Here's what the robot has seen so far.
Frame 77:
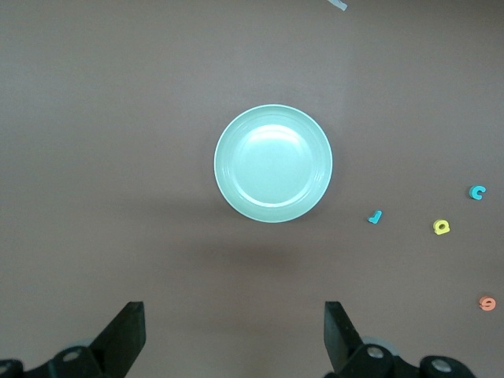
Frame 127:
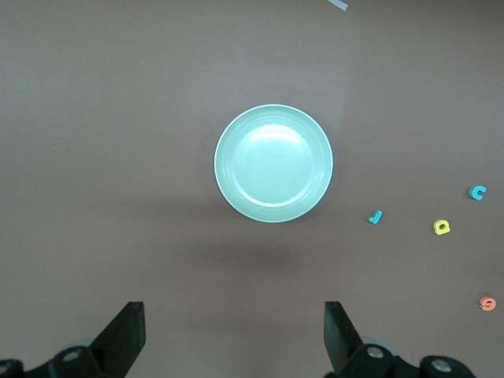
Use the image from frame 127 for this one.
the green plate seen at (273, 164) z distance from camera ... 528 millimetres
